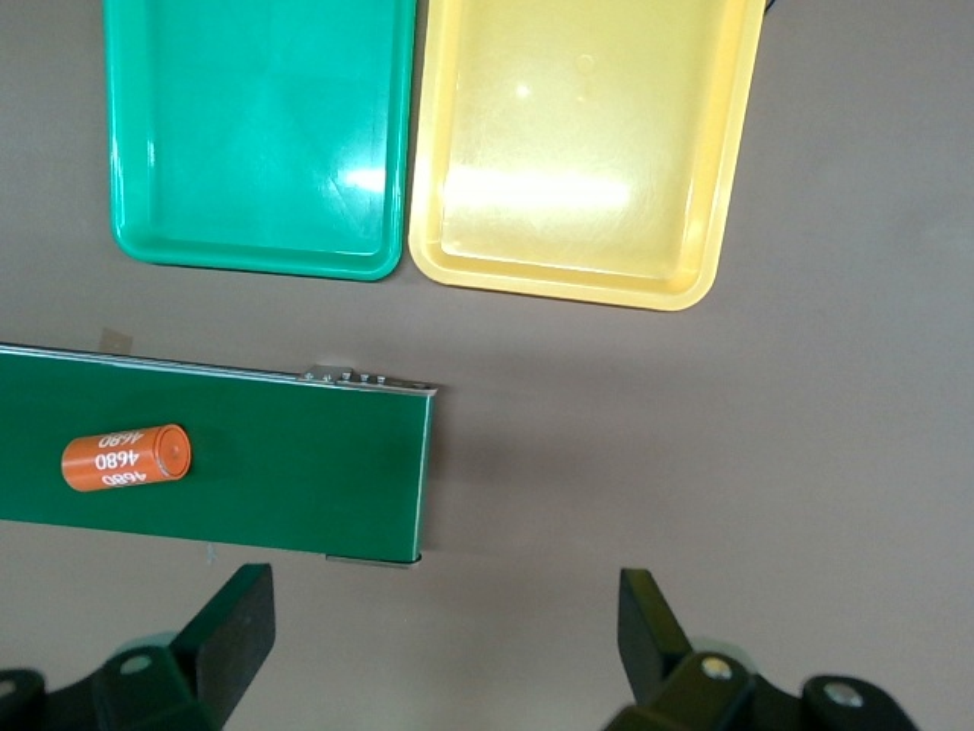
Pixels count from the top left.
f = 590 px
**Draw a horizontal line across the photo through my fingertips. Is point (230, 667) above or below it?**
Below.

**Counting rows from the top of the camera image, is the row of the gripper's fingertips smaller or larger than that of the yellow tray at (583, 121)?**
Larger.

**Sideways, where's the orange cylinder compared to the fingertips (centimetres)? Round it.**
Left by 27 centimeters.

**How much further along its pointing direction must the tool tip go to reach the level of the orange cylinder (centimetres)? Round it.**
30 centimeters.

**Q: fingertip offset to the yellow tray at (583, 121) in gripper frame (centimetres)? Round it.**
Right by 9 centimeters, then up by 23 centimeters, then forward by 37 centimeters.

